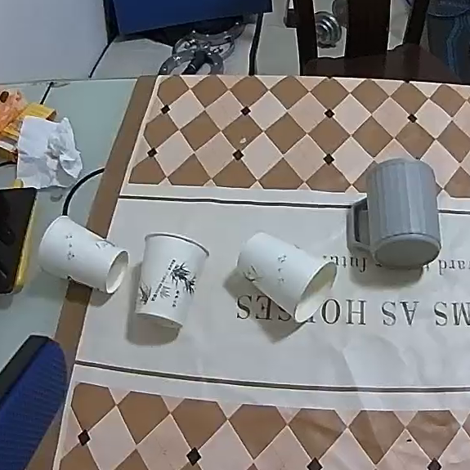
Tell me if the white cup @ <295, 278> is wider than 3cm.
yes
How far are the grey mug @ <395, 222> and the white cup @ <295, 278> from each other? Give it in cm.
about 12.2cm
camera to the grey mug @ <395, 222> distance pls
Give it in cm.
about 51.7cm
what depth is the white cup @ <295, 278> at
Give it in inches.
about 19.4in
